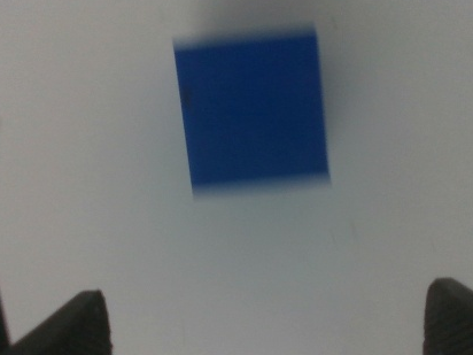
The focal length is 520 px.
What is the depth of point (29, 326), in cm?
25.8
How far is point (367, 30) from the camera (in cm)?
23.1
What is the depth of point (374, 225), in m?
0.245
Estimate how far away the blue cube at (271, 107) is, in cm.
18.6
